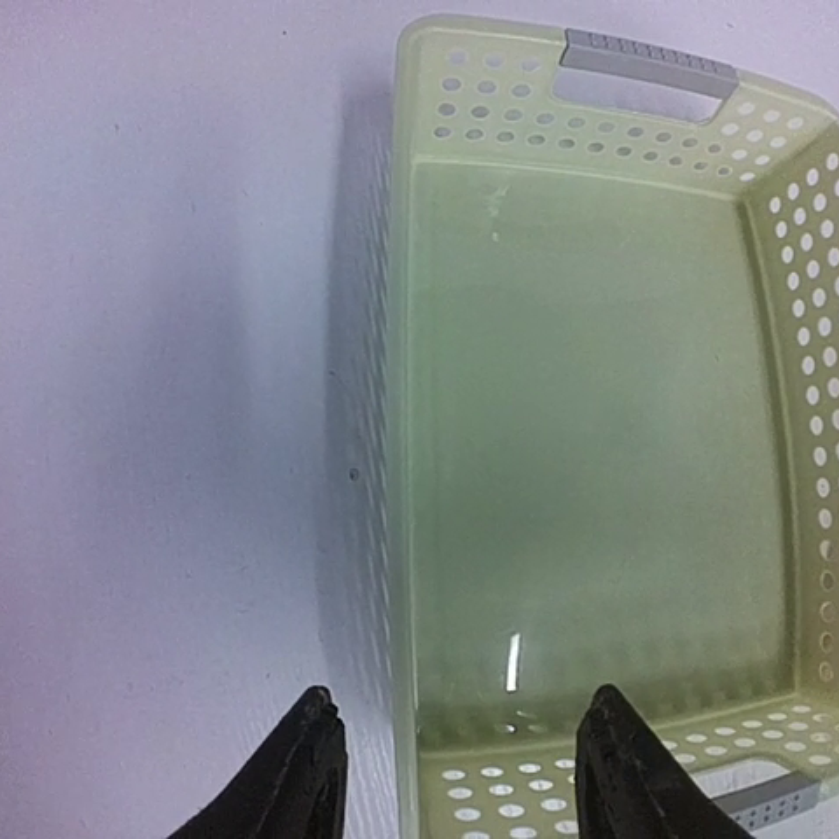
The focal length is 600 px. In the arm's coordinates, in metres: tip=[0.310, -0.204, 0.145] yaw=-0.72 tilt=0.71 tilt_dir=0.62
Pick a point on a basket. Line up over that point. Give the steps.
Basket: pixel (656, 450)
Going straight down, the gripper lands at: (399, 626)
Error right in the picture: about 0.113 m
Error up in the picture: about 0.073 m
Picture right, in the arm's axes = (cos(yaw), sin(yaw)) = (cos(-0.72), sin(-0.72)) = (0.752, -0.659)
Picture up, in the arm's axes = (-sin(yaw), cos(yaw)) = (0.659, 0.752)
Move = error right * picture right + error up * picture up = 0.113 * (0.752, -0.659) + 0.073 * (0.659, 0.752) = (0.133, -0.020) m
Target = tip + move = (0.310, -0.204) + (0.133, -0.020) = (0.443, -0.224) m
Distance to move = sqrt(0.133^2 + (-0.020)^2) = 0.134 m
Already lined up (within 0.02 m)? 0.134 >= 0.02, so no
